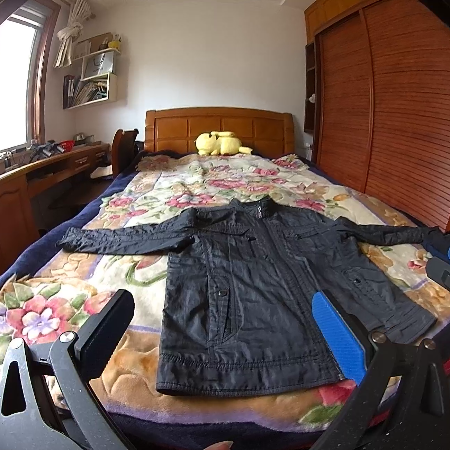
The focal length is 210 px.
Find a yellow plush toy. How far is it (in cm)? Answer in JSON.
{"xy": [215, 143], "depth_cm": 157.0}
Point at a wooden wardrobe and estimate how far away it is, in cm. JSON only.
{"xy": [378, 153], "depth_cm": 87.4}
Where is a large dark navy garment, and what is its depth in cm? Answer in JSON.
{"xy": [248, 268], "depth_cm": 43.8}
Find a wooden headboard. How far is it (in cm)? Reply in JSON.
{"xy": [267, 132], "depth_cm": 175.6}
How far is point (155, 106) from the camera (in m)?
1.61
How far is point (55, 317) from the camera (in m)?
0.28
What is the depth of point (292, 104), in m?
1.68
